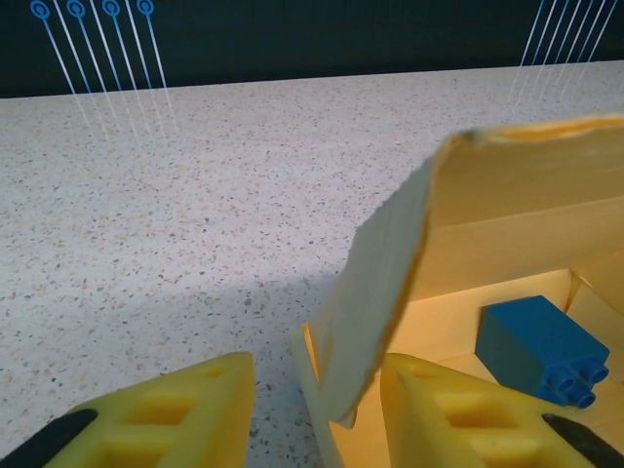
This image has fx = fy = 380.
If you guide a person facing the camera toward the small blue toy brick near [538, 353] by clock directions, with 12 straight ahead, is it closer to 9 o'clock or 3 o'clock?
9 o'clock

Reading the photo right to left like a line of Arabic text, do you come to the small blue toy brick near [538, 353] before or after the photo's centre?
Before

